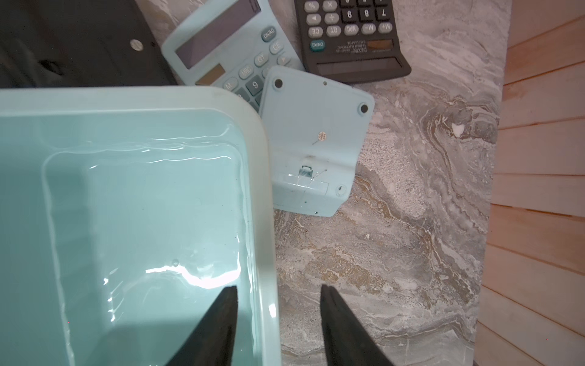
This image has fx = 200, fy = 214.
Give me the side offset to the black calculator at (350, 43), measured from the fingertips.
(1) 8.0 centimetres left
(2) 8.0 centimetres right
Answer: 2
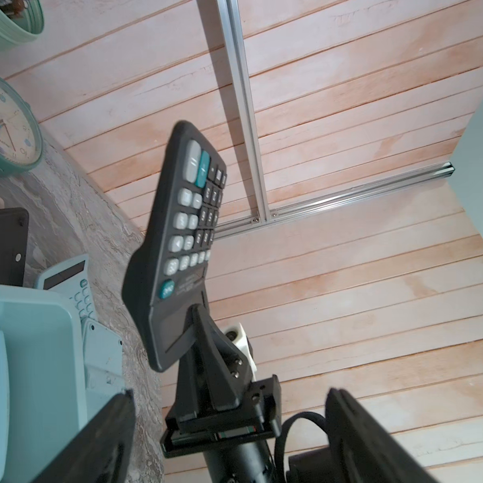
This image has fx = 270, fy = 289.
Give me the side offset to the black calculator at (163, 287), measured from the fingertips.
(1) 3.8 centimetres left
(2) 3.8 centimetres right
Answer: 1
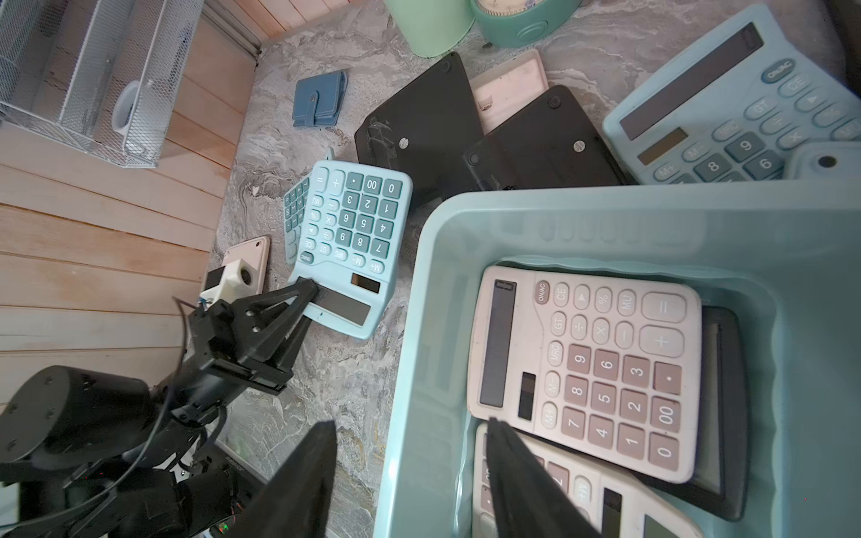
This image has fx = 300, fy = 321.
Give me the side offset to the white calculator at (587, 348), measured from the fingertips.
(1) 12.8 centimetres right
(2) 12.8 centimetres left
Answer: 1
